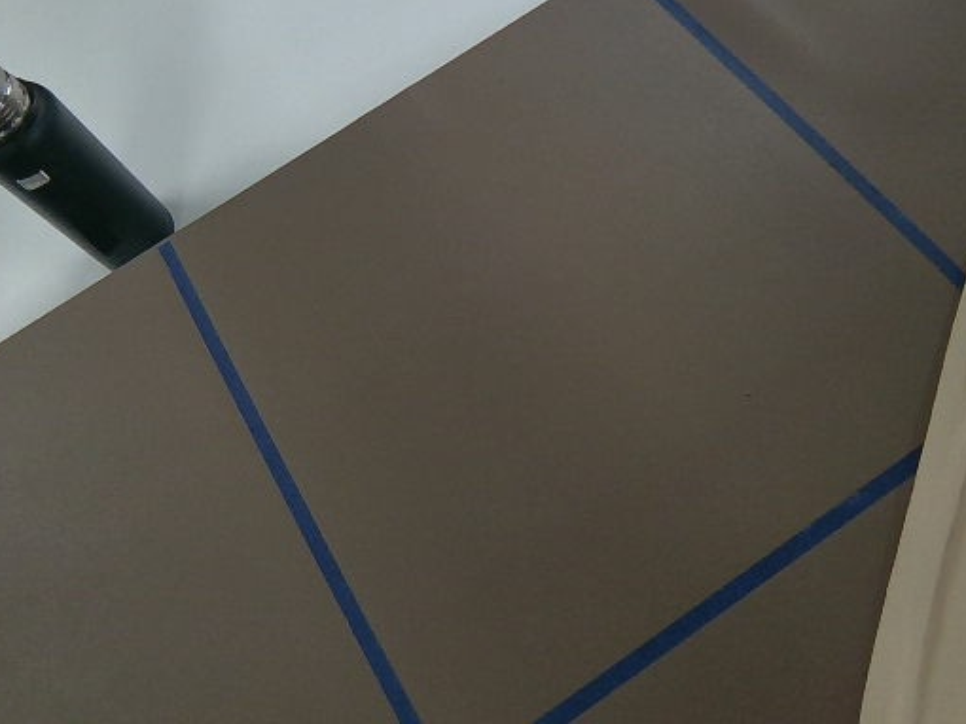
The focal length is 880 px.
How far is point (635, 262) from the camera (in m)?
0.564
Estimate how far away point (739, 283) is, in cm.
54.6
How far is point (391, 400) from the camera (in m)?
0.554
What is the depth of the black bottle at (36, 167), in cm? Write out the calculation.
Real size: about 6.8 cm
Opposite edges: (11, 193), (81, 123)
Apparent size = sqrt((81 - 11)^2 + (193 - 123)^2) = 99 px
Depth = focal length * real size / apparent size = 880 * 6.8 / 99 = 60.4 cm
